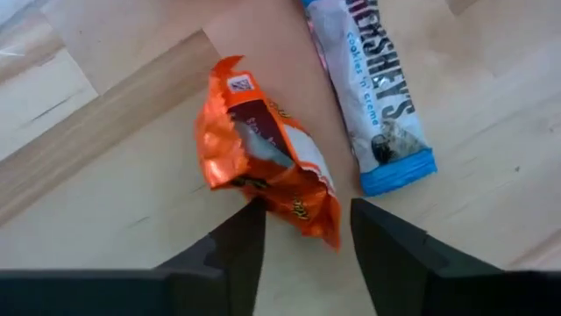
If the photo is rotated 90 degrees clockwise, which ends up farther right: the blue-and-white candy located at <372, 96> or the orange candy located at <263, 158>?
the blue-and-white candy

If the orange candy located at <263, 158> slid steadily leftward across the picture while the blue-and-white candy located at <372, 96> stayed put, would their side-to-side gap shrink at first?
no

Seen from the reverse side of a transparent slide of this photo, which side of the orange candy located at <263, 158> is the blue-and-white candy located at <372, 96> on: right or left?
left

